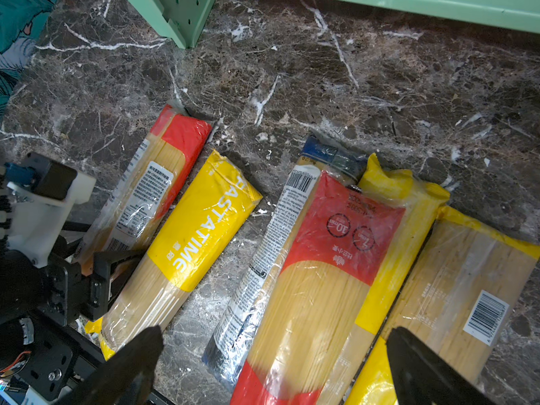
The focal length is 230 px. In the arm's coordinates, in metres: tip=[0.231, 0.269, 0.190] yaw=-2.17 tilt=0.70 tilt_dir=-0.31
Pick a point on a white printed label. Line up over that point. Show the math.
White printed label: at (490, 308)
Going straight down, the gripper lands at: (300, 295)
Offset right in the picture ~ 0.166 m
Offset up in the picture ~ -0.010 m
Picture right, in the arm's axes = (cos(yaw), sin(yaw)) = (cos(-2.17), sin(-2.17)) = (-0.564, -0.826)
Picture up, in the arm's axes = (-sin(yaw), cos(yaw)) = (0.826, -0.564)
Move = offset right * picture right + offset up * picture up = 0.166 * (-0.564, -0.826) + (-0.010) * (0.826, -0.564) = (-0.102, -0.131) m
New position = tip + move = (0.231, 0.269) + (-0.102, -0.131) = (0.129, 0.138) m
Length of the move = sqrt((-0.102)**2 + (-0.131)**2) = 0.166 m
Lined up before moving (within 0.02 m)? 0.166 >= 0.02, so no
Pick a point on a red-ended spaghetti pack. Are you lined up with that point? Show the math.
Red-ended spaghetti pack: at (349, 225)
Going straight down, the gripper lands at: (300, 295)
Offset right in the picture ~ 0.045 m
Offset up in the picture ~ 0.058 m
Picture right, in the arm's axes = (cos(yaw), sin(yaw)) = (cos(-2.17), sin(-2.17)) = (-0.564, -0.826)
Picture up, in the arm's axes = (-sin(yaw), cos(yaw)) = (0.826, -0.564)
Move = offset right * picture right + offset up * picture up = 0.045 * (-0.564, -0.826) + 0.058 * (0.826, -0.564) = (0.023, -0.070) m
New position = tip + move = (0.231, 0.269) + (0.023, -0.070) = (0.254, 0.199) m
Length of the move = sqrt(0.023**2 + (-0.070)**2) = 0.074 m
Lined up (within 0.02 m)? 0.074 >= 0.02, so no
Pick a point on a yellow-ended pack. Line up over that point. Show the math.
Yellow-ended pack: at (220, 198)
Going straight down, the gripper lands at: (300, 295)
Offset right in the picture ~ -0.096 m
Offset up in the picture ~ 0.096 m
Picture right, in the arm's axes = (cos(yaw), sin(yaw)) = (cos(-2.17), sin(-2.17)) = (-0.564, -0.826)
Picture up, in the arm's axes = (-sin(yaw), cos(yaw)) = (0.826, -0.564)
Move = offset right * picture right + offset up * picture up = -0.096 * (-0.564, -0.826) + 0.096 * (0.826, -0.564) = (0.133, 0.025) m
New position = tip + move = (0.231, 0.269) + (0.133, 0.025) = (0.364, 0.294) m
Length of the move = sqrt(0.133**2 + 0.025**2) = 0.135 m
Lined up before moving (within 0.02 m)? 0.135 >= 0.02, so no
